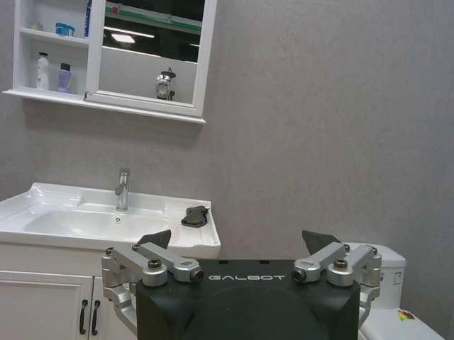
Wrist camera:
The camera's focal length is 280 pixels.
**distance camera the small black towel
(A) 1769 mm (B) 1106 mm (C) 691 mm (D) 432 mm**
B

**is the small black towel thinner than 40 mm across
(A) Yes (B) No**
B

